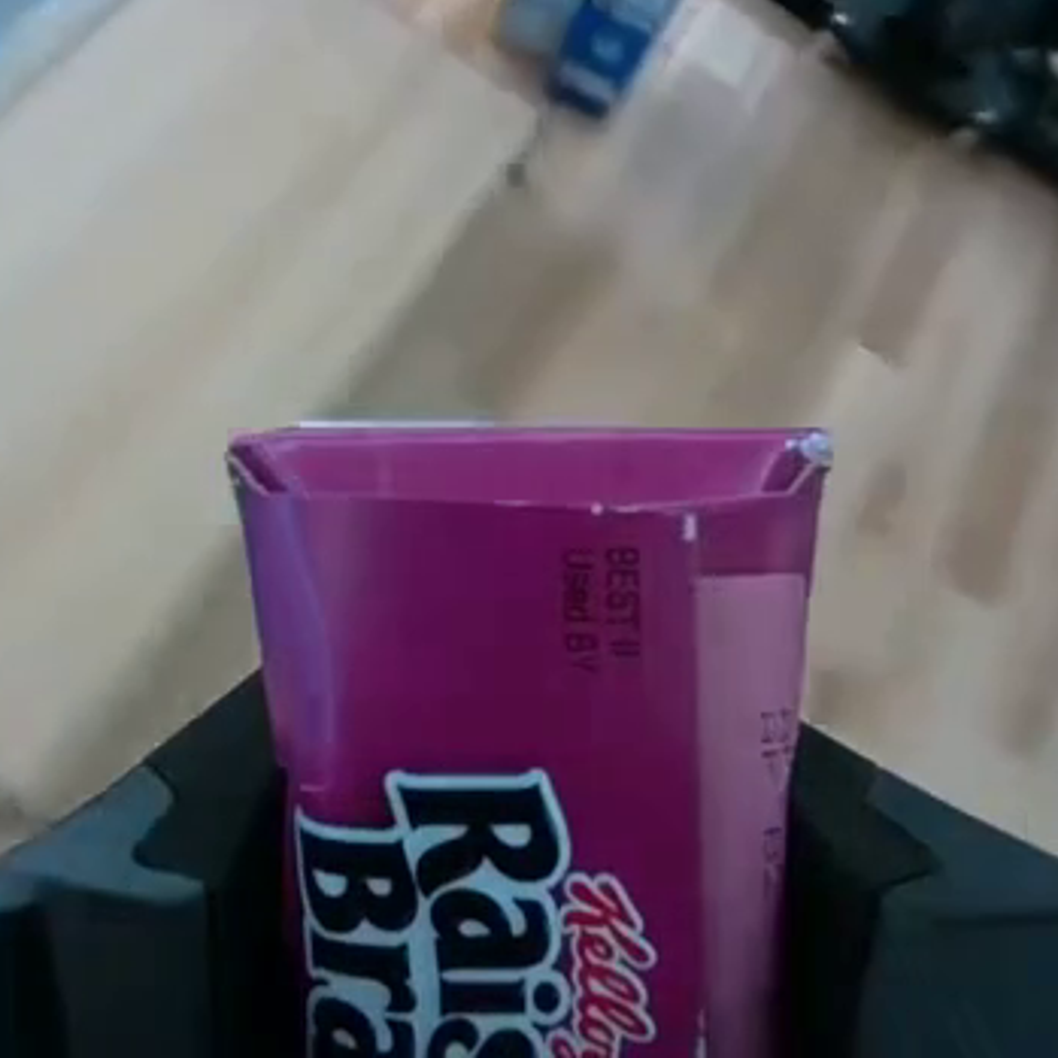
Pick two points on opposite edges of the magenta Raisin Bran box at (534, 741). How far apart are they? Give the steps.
Physical size ≈ 3.6 cm
Opposite edges: (274, 741), (795, 741)
Size in the image = 795 - 274 = 521 px
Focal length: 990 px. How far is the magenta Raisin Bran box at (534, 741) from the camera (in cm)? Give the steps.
Distance = focal length * physical size / size in the image = 990 * 3.6 / 521 = 6.8 cm
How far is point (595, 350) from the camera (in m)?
0.515
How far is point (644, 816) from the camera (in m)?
0.062
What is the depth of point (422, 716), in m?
0.063
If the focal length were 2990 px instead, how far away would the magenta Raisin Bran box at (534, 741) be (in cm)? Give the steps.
Distance = focal length * physical size / size in the image = 2990 * 3.6 / 521 = 20.7 cm
